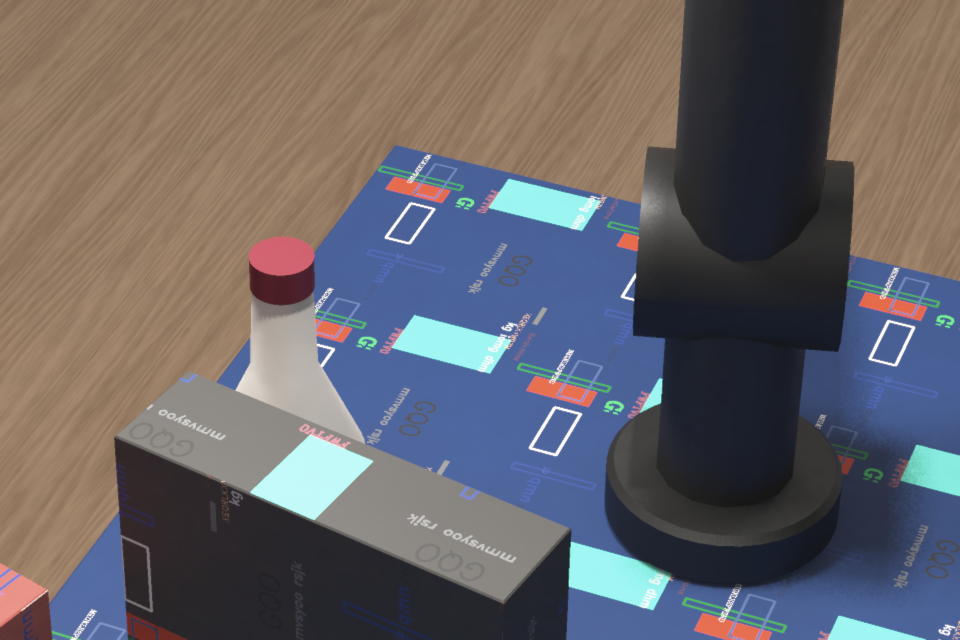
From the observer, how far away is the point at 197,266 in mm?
2984

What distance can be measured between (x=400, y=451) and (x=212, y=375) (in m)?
1.070

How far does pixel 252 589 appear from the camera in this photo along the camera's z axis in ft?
4.488

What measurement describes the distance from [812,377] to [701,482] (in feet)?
0.592

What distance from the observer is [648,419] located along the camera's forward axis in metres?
1.773

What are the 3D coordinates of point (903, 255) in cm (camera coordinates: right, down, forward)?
(40.5, -6.2, 301.8)

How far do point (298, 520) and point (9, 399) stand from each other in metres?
1.533

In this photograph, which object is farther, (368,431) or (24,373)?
(24,373)

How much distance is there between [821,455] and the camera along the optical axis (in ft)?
5.743

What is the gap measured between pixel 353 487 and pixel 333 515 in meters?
0.020

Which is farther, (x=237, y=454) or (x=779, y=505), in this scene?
(x=779, y=505)

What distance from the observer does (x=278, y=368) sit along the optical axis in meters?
1.461

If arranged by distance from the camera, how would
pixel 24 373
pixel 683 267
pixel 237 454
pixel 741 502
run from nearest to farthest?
pixel 237 454 → pixel 683 267 → pixel 741 502 → pixel 24 373

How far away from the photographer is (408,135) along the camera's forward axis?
10.386 feet

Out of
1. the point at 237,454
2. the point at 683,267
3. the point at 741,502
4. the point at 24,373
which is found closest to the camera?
the point at 237,454

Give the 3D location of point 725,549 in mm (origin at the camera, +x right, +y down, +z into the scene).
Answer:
(132, 123, 1696)

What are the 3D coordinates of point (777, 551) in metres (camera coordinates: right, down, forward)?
(0.161, 0.125, 1.704)

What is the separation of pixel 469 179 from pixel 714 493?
0.384m

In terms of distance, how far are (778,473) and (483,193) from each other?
1.221 feet

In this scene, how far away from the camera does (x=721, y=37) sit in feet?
4.909

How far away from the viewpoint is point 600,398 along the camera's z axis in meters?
1.843

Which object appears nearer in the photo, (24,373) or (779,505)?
(779,505)

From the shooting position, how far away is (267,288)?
143.5cm
